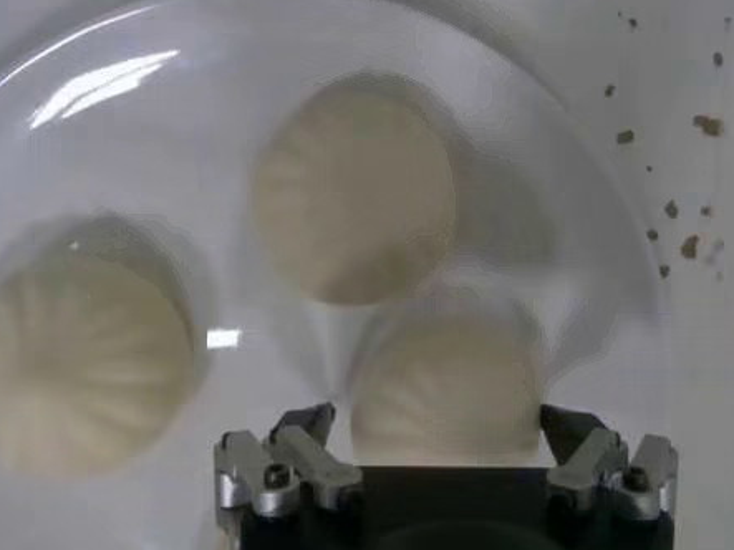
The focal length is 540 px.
How far is the spot at <100, 393> from where the picture was taken? Answer: It's 20.0 cm away.
Could you tell me how far apart the spot at <496, 186> and the spot at <144, 547> really are? Answer: Close to 21.8 cm.
How far are the spot at <100, 393> and the spot at <144, 345> from each other? Answer: About 2.2 cm, straight-line.
Work out which of the spot at <144, 345> and the spot at <144, 547> is closer to the camera. Answer: The spot at <144, 345> sits closer.
Give me the range from the camera to the spot at <496, 186>. Answer: I'd estimate 23.0 cm.
Work out how far the spot at <299, 115> is from the spot at <7, 269>. Answer: Close to 12.7 cm.
What's the camera's distance to the spot at <299, 115>? Answer: Its depth is about 21.9 cm.
